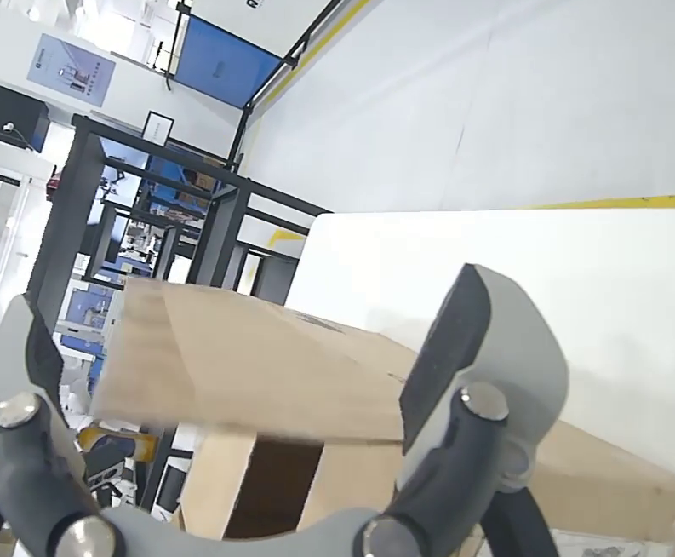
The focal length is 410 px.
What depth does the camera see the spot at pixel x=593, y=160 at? Looks like 107 centimetres.
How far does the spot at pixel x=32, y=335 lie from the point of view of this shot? About 9 centimetres.
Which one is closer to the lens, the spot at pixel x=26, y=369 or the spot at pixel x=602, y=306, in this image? The spot at pixel x=26, y=369 is closer to the camera.
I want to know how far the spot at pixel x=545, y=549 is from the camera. It's about 8 centimetres away.
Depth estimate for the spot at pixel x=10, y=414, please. Maybe 7 centimetres.
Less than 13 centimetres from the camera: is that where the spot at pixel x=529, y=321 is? Yep.
